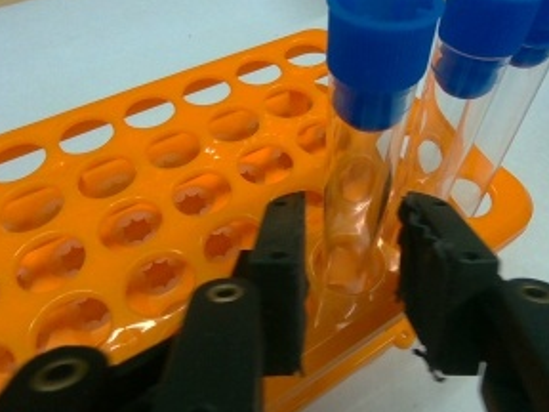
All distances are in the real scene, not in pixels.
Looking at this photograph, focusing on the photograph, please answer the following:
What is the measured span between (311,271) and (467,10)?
0.063 meters

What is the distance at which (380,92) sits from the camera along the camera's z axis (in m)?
0.060

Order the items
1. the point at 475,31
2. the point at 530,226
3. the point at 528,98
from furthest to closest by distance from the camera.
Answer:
1. the point at 530,226
2. the point at 528,98
3. the point at 475,31

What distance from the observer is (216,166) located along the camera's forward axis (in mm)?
137

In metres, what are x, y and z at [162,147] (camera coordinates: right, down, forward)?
(-0.037, -0.020, 0.146)

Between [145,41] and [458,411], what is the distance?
0.267 m

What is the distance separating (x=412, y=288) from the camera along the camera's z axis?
8.5cm

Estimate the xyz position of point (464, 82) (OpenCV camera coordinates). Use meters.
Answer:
(0.037, -0.024, 0.078)

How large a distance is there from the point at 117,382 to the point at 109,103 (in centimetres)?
12.0

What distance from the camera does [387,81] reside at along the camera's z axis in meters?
0.059

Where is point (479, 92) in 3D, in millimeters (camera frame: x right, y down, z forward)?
(41, -23, 79)

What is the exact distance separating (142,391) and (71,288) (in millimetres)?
57

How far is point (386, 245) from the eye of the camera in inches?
3.85

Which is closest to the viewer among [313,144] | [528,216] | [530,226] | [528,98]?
[528,98]

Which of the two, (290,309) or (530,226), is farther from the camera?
(530,226)

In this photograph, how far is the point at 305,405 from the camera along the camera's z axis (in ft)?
0.406

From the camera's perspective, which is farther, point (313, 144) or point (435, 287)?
point (313, 144)

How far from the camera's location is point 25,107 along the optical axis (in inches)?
9.42

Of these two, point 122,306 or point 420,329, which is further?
point 122,306

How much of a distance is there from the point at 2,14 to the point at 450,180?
33.0 centimetres

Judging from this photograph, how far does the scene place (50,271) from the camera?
12.0 centimetres

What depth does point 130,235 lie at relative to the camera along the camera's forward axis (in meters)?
0.128

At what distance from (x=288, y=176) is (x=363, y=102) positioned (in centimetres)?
7.5
